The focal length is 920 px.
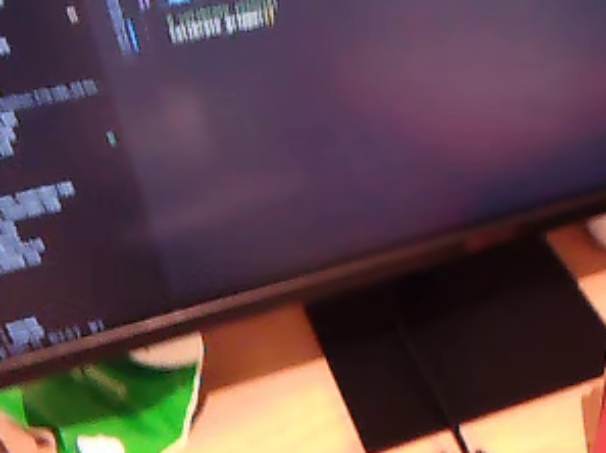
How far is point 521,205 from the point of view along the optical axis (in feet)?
1.67

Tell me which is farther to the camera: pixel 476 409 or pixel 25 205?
pixel 476 409

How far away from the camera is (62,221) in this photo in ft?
1.46

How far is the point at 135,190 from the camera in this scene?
1.463 feet

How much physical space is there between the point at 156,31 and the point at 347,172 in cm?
11.5

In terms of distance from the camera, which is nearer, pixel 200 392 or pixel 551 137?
pixel 551 137

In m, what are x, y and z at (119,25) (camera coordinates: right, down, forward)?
(-0.074, -0.083, 0.405)

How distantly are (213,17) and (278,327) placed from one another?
28.3 cm

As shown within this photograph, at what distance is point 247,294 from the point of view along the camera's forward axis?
49.3 cm

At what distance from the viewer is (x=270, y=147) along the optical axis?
45.1cm

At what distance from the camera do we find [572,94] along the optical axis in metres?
0.48

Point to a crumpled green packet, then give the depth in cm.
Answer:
(101, 413), 59.0 cm

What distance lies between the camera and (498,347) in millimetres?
600

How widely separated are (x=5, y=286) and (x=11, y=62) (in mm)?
110

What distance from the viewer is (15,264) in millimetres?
450

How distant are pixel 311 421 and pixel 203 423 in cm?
6.8

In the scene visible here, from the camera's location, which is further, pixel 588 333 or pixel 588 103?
pixel 588 333

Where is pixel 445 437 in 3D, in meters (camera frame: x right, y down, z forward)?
(0.087, 0.130, 0.556)
